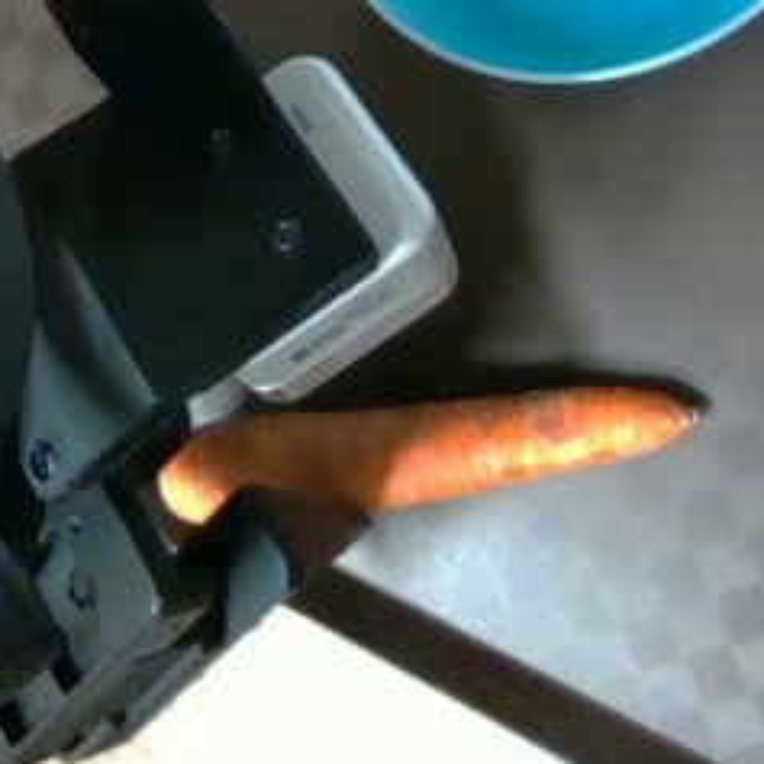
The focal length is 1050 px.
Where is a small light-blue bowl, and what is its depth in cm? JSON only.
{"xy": [485, 24], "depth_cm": 22.9}
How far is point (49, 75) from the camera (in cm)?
30.2
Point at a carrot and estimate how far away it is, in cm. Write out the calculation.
Pixel: (404, 456)
Opposite edges: (425, 408), (433, 501)
Size in the image = sqrt((433 - 425)^2 + (501 - 408)^2) = 93 px
Real size ≈ 2.3 cm
Distance = focal length * real size / size in the image = 1050 * 2.3 / 93 = 26.0 cm
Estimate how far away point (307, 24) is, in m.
0.276
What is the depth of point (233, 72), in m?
0.158
